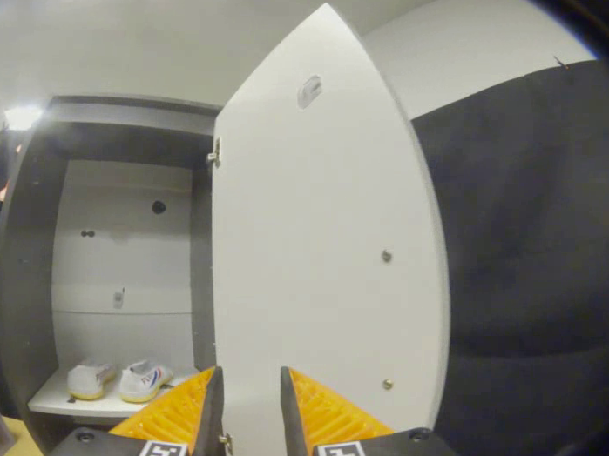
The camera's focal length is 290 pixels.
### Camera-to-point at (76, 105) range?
35.4 cm

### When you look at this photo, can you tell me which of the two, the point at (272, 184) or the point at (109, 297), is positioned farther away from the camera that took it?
the point at (109, 297)

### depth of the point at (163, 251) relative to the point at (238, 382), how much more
30.5 cm

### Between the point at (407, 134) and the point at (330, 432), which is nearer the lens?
the point at (330, 432)

